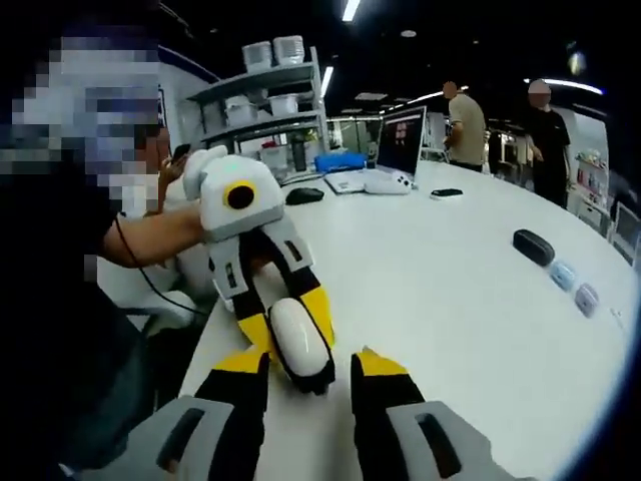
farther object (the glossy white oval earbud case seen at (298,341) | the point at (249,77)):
point at (249,77)
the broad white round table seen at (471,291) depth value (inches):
7
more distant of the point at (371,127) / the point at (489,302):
point at (371,127)
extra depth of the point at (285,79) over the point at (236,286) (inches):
61
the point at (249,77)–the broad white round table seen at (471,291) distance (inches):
92
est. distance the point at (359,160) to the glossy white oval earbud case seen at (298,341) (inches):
43
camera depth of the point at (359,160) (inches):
40
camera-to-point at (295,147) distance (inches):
45
